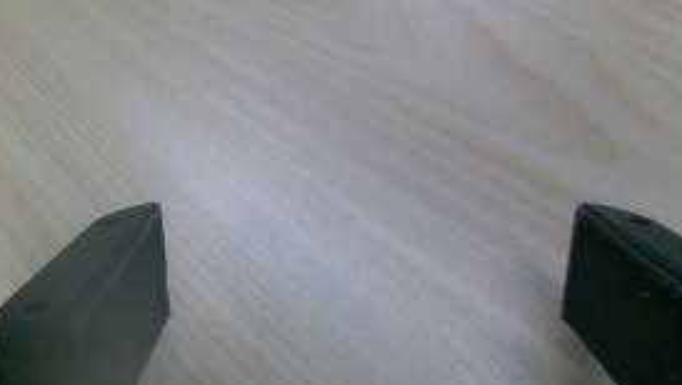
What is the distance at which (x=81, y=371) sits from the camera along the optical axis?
0.065m

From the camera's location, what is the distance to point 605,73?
14.2 centimetres

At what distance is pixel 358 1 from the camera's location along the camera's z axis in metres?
0.164

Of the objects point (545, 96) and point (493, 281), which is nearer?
point (493, 281)

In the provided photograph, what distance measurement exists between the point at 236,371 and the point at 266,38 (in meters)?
0.095

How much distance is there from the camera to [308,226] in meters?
0.128

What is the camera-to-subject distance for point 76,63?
16.1cm

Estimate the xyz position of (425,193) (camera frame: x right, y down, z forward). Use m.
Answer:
(0.020, 0.000, 0.130)

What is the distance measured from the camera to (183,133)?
5.68 inches

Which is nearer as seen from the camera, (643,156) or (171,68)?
(643,156)

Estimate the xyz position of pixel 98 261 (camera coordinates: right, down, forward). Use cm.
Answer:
(-3.5, 1.0, 7.6)

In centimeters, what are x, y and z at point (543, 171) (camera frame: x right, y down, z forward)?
(4.8, -0.5, 13.0)

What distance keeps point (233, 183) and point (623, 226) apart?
0.087 m

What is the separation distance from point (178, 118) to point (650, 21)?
0.428ft

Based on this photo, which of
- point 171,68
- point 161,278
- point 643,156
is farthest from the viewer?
point 171,68

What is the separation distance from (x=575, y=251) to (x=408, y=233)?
41 millimetres

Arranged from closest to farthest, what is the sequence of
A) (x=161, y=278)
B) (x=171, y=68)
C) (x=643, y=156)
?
(x=161, y=278) → (x=643, y=156) → (x=171, y=68)

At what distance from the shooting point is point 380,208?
0.129 meters

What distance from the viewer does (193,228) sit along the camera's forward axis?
13.0cm

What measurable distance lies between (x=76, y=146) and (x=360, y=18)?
0.088m

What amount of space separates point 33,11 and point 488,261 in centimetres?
16.3

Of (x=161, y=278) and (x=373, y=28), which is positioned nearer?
(x=161, y=278)

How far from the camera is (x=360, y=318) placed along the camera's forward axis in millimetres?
116
